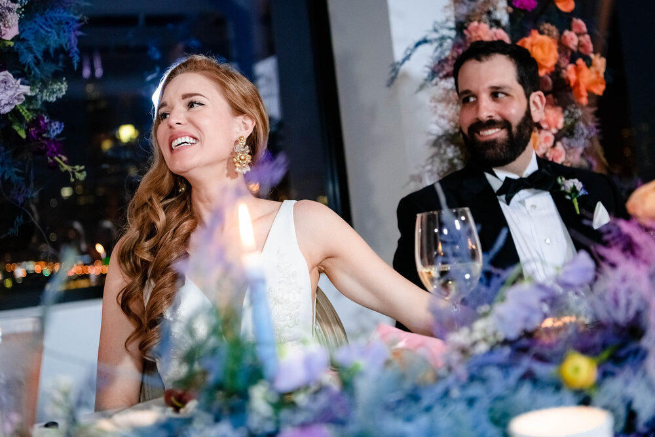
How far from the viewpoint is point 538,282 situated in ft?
2.12

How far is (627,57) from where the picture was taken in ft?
10.4

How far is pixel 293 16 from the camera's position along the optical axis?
10.5ft

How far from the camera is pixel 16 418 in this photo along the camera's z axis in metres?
0.58

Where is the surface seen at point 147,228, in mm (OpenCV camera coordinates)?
(-583, 32, 2090)

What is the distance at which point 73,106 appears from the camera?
2.69m

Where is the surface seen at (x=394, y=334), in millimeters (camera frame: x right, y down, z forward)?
(73, 126, 702)

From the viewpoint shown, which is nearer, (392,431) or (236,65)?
(392,431)

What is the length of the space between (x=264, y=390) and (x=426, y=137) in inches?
99.6

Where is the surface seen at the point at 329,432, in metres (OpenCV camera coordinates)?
(0.00, 0.17, 0.51)

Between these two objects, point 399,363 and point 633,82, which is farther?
point 633,82

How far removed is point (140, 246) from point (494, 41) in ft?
5.38

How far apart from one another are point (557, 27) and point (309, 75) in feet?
3.97

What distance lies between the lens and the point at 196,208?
6.84 feet

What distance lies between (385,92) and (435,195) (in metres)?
0.73

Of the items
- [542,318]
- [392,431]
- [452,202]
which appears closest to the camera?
[392,431]

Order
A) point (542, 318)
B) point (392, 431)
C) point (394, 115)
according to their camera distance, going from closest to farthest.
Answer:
1. point (392, 431)
2. point (542, 318)
3. point (394, 115)

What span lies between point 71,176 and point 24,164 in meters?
0.19

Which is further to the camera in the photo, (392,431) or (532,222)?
(532,222)

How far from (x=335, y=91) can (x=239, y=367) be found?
2758 mm

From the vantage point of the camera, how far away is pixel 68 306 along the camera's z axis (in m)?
2.54

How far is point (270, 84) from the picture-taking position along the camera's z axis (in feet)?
10.2

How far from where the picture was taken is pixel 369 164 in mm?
3092
